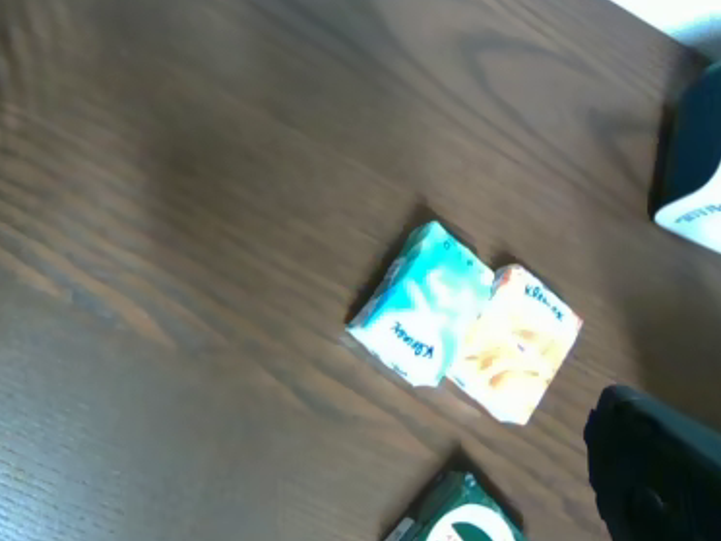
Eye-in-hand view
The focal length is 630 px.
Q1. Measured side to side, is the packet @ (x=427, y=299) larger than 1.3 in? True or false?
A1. true

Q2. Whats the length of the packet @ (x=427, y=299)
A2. approximately 3.1 in

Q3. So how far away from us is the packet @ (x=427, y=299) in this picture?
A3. approximately 13.1 in

